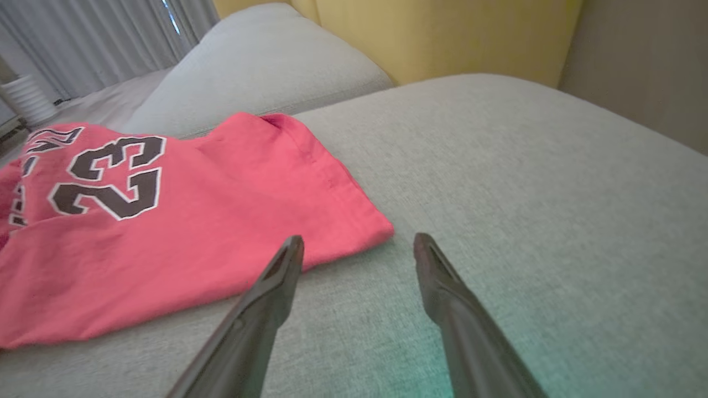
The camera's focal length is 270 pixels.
Of the two, the spot at (x=481, y=159) and the spot at (x=84, y=288), which one is farther back?
=> The spot at (x=481, y=159)
So which is further, the spot at (x=375, y=352) or the spot at (x=475, y=49)?
=> The spot at (x=475, y=49)
How far off is the spot at (x=51, y=307) from whoever took this picture?
=> 14 cm
How much distance separates the camera from the spot at (x=177, y=89)?
=> 56 cm
What's the range from the camera to the spot at (x=206, y=200)?
=> 19 cm
how far is the spot at (x=375, y=352) from the spot at (x=481, y=159) in real life
=> 15 cm
